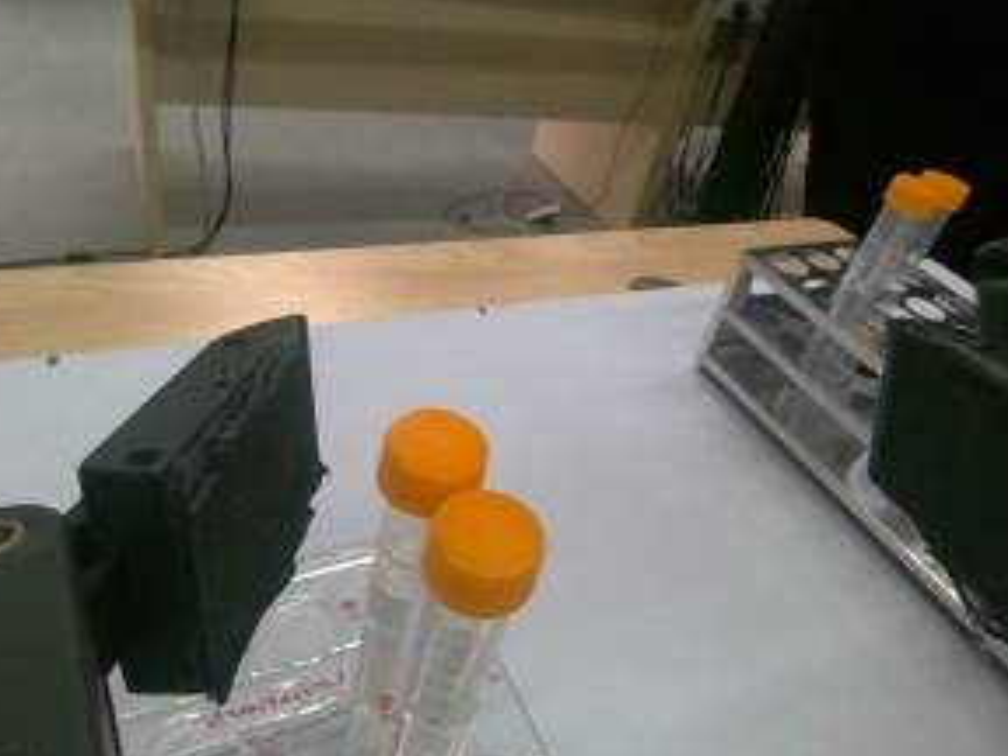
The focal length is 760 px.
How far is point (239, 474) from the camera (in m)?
0.074
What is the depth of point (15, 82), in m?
2.113
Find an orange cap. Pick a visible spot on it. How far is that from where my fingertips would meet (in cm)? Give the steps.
Where the fingertips would meet: pixel (584, 363), depth: about 11.2 cm
Orange cap: pixel (484, 547), depth: about 13.0 cm
Ahead = object depth - fingertip depth = 13.0 - 11.2 = 1.8 cm
Right of the fingertips: about -1.5 cm
Down from the fingertips: about 3.2 cm
Straight-line distance = sqrt(ahead^2 + right^2 + down^2) = sqrt(1.8^2 + (-1.5)^2 + 3.2^2) = 4.0 cm
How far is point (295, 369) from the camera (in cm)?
8.8
